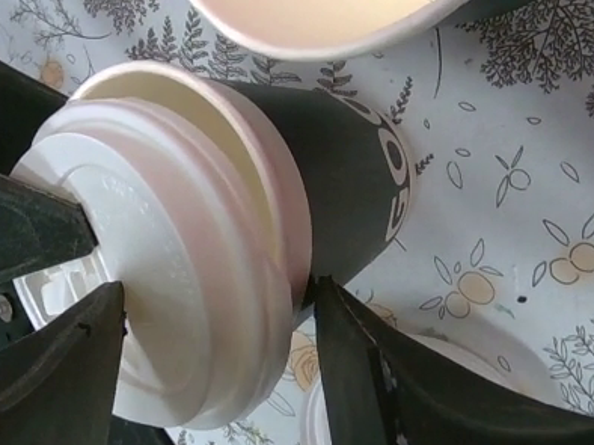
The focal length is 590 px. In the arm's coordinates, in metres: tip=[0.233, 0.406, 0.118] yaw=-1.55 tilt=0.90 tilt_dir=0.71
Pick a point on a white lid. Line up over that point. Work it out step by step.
White lid: pixel (205, 300)
Where the gripper would land: (219, 294)
Gap right in the image ≈ 0.013 m (as if seen from straight overhead; perspective puts the point's pixel left of the landing spot)
Gap up in the image ≈ 0.008 m
Image right, in the arm's axes = (cos(yaw), sin(yaw)) = (cos(-1.55), sin(-1.55)) = (0.021, -1.000)
Image up, in the arm's axes = (-sin(yaw), cos(yaw)) = (1.000, 0.021)
Move = gap right × image right + gap up × image up = 0.013 × (0.021, -1.000) + 0.008 × (1.000, 0.021) = (0.008, -0.013) m
Target = tip + move = (0.233, 0.406) + (0.008, -0.013) = (0.241, 0.393) m
Length of the move = √(0.008² + (-0.013)²) = 0.015 m
Lined up already (within 0.02 m)? 0.015 < 0.02, so yes
